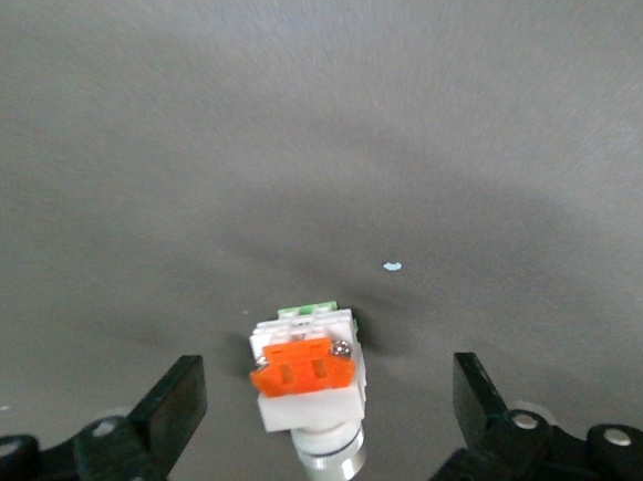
**Q: how far are the fingertips from the green button located at (308, 377)? Reply in plain English.**
Distance from the fingertips to the green button located at (308, 377): 2.0 centimeters.

